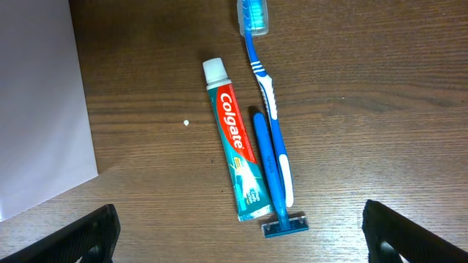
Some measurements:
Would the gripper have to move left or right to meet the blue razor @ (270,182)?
Right
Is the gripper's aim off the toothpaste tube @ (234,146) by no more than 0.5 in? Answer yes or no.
No
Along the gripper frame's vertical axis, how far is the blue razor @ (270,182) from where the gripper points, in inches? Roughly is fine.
2 in down
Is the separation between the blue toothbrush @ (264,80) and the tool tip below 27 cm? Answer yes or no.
Yes
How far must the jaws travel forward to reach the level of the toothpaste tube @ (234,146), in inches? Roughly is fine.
Around 4 in
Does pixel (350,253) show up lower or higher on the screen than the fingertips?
Lower
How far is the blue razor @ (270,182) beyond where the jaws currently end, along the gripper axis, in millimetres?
Around 98 mm
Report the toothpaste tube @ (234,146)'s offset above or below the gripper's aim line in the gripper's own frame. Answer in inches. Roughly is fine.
1 in down
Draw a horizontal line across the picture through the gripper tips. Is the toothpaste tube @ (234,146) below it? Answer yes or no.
No
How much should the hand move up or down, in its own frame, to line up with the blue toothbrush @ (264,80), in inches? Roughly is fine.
1 in up
